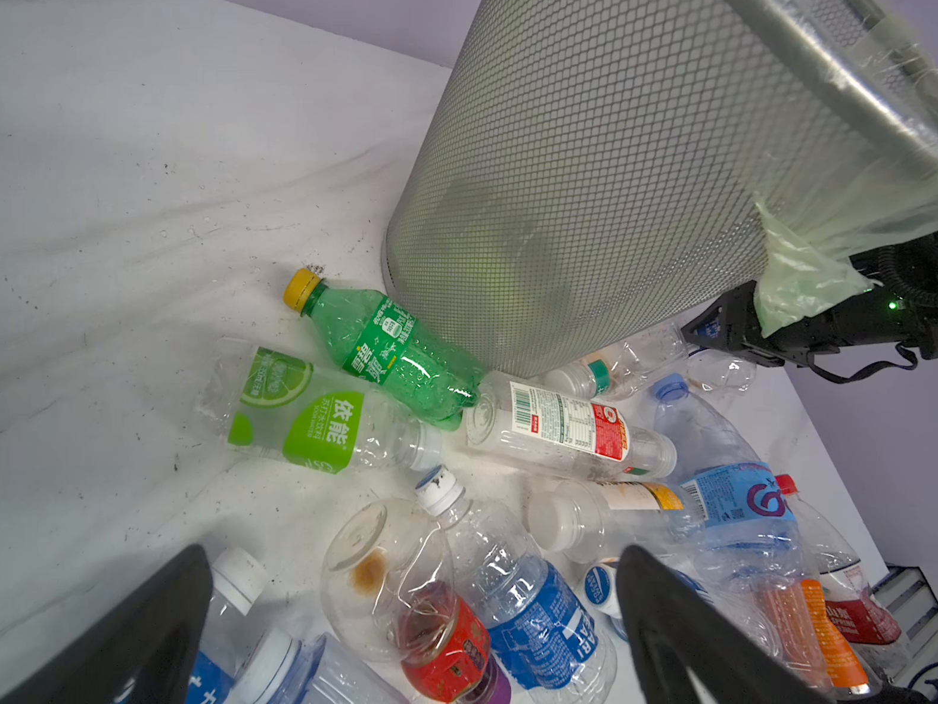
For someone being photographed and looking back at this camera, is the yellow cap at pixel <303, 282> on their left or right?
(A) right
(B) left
A
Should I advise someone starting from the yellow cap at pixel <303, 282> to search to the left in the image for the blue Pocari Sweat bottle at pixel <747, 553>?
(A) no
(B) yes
A
